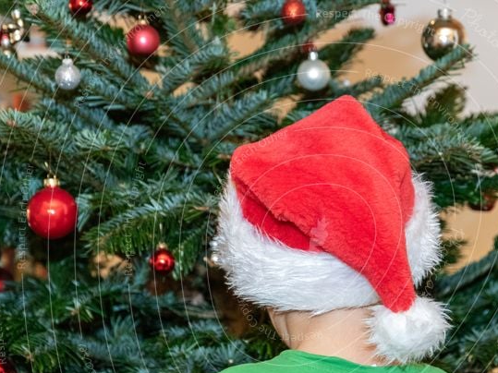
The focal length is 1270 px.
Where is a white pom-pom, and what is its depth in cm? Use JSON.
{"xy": [408, 330], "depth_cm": 142.6}
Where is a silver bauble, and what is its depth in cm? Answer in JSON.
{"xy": [443, 34], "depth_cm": 166.5}
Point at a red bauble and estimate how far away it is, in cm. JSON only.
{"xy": [52, 211], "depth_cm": 154.0}
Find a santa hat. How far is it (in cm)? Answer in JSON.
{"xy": [334, 227], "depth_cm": 141.8}
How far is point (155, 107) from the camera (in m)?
1.602
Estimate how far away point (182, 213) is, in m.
1.573
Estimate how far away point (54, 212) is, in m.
1.541
